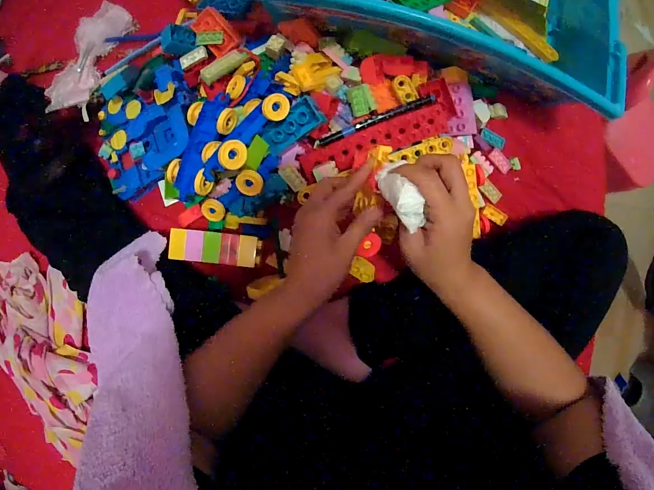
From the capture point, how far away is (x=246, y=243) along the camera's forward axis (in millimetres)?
357

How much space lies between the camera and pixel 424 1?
1.027 ft

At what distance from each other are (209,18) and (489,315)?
0.448 meters

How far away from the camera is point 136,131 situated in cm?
35.2

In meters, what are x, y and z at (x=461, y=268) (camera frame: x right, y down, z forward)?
(0.112, 0.019, 0.274)

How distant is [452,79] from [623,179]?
684 millimetres

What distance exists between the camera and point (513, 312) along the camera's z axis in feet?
0.904

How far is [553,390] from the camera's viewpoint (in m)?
0.248

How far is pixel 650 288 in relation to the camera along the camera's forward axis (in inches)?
42.24

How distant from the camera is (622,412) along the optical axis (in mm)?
197

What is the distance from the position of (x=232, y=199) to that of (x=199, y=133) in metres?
0.082

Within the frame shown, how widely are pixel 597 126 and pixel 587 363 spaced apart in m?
0.394

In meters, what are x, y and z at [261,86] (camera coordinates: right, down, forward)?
(-0.076, -0.171, 0.345)

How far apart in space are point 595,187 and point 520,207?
0.148 m

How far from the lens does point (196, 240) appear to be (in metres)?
0.349

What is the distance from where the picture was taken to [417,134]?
34.6 centimetres

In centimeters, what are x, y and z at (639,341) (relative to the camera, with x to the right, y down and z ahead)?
(152.2, 45.7, 113.8)
